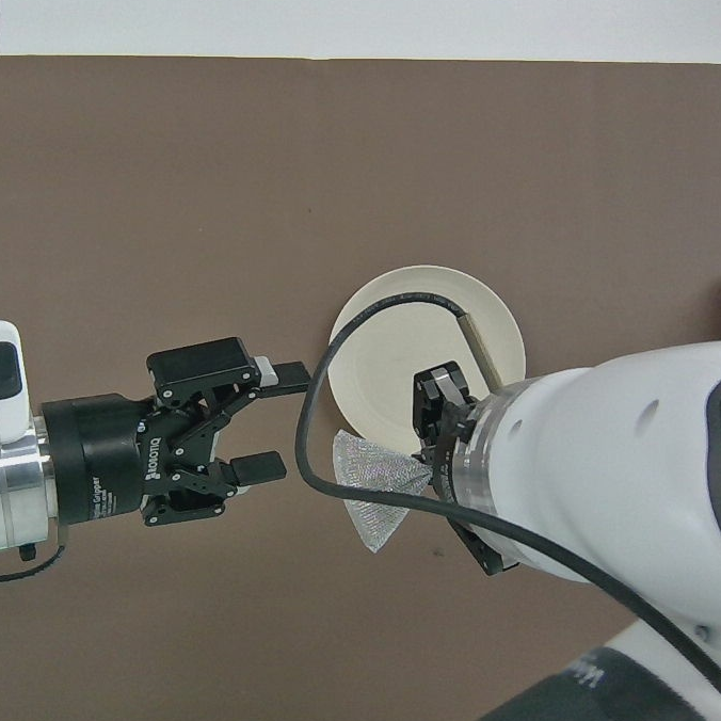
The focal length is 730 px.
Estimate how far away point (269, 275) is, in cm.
87.4
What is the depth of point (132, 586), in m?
0.83
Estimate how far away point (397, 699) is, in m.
0.81
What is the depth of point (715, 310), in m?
0.87
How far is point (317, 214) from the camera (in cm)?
88.1
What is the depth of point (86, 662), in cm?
81.8
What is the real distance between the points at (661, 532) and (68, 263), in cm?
79.6
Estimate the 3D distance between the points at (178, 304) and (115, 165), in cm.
18.7
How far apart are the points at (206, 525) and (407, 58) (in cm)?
61.3
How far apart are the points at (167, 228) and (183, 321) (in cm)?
11.5
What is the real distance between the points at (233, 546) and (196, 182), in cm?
43.4
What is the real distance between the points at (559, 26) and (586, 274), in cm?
31.7
